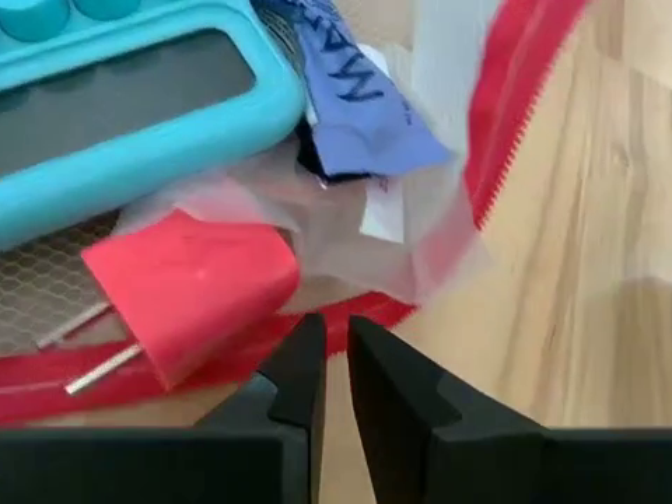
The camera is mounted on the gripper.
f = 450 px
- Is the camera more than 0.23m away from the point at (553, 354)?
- no
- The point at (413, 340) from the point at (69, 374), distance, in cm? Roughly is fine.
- 10cm
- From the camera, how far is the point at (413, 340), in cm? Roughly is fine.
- 14cm
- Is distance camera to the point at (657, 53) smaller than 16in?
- yes
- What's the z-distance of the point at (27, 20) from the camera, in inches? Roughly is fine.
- 4in
